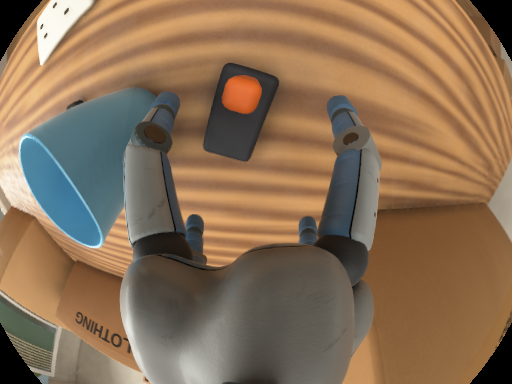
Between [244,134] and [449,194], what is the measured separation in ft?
1.947

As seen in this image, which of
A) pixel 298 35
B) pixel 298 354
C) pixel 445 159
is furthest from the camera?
pixel 445 159

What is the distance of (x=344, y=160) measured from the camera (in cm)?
6.6

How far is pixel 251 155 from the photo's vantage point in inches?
8.29

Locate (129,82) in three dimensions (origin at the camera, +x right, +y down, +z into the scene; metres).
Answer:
(-0.164, -0.142, 0.150)

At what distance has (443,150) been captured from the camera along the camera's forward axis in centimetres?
19.9

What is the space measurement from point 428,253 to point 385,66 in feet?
1.078

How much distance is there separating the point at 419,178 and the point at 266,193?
328mm

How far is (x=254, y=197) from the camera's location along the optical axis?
0.897 feet

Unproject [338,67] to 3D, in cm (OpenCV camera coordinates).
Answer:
(9.6, -14.5, 14.9)

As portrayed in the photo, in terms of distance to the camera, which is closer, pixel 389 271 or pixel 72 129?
pixel 72 129

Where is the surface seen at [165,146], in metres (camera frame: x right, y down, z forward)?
(-0.042, -0.021, 0.071)

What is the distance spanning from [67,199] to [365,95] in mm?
389

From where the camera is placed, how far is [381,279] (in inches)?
7.08

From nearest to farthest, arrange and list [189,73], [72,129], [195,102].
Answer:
[72,129] → [189,73] → [195,102]

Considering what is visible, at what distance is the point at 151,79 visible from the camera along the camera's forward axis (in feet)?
0.504

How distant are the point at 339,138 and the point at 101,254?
32.02 inches

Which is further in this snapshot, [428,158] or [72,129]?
[428,158]

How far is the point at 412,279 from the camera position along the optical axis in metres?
0.168

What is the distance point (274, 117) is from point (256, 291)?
0.653ft

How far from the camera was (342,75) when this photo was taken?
15.5 cm

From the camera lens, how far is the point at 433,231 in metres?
0.235
